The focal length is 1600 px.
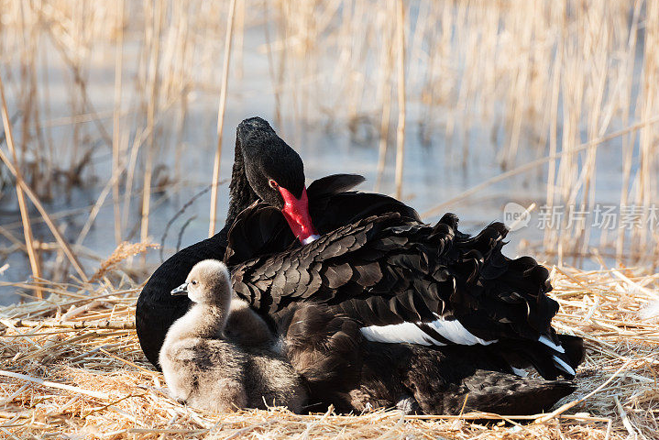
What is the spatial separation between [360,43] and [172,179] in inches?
120

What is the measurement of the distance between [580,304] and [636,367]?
1243mm

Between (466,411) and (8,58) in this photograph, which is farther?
(8,58)

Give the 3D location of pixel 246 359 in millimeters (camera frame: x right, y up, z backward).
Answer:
(-243, -408, -4686)

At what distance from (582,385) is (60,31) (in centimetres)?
991

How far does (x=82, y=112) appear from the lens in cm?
1138

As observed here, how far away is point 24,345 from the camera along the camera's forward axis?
19.6 feet

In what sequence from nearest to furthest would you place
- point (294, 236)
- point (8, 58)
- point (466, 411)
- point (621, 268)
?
1. point (466, 411)
2. point (294, 236)
3. point (621, 268)
4. point (8, 58)

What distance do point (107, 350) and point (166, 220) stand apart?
589 centimetres

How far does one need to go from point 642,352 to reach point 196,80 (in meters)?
9.47

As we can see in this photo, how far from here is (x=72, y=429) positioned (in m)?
4.65

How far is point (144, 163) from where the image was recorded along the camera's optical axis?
1250 cm

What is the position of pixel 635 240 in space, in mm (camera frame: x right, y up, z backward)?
(1953, -132, -10222)

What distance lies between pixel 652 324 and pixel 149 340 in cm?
221

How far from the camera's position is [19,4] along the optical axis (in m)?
8.74

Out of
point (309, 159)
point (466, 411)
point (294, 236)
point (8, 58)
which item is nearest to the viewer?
point (466, 411)

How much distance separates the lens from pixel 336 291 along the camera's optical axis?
15.2 feet

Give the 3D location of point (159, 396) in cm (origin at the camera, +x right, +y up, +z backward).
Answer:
(-52, -54, -488)

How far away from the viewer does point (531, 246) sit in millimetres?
10359

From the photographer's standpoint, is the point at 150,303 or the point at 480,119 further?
the point at 480,119

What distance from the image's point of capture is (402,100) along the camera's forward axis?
23.7 ft

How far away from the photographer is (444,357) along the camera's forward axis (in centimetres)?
461

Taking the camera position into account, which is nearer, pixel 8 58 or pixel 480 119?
pixel 8 58
